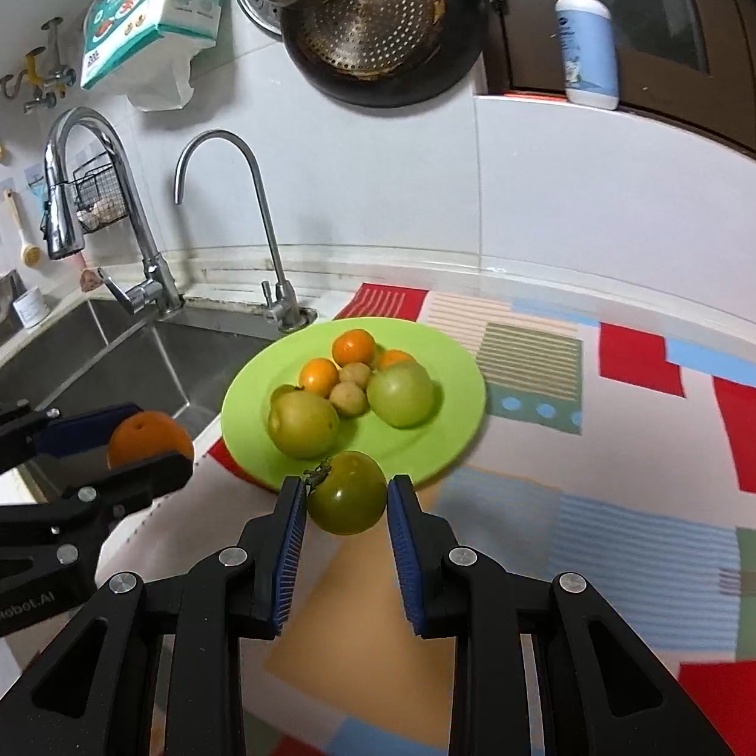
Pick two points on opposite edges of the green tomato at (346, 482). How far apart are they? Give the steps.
Actual span ≈ 2.8 cm
Endpoints: (346, 451), (346, 534)
Span in pixels = 534 - 451 = 83 px
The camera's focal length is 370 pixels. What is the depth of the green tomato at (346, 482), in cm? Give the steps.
Distance from the camera = focal length * actual span / span in pixels = 370 * 2.8 / 83 = 12.5 cm
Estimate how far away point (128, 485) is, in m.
0.119
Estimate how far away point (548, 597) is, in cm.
6.4
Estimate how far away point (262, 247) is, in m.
0.542
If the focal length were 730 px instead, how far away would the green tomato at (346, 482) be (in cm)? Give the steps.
Distance from the camera = focal length * actual span / span in pixels = 730 * 2.8 / 83 = 24.6 cm
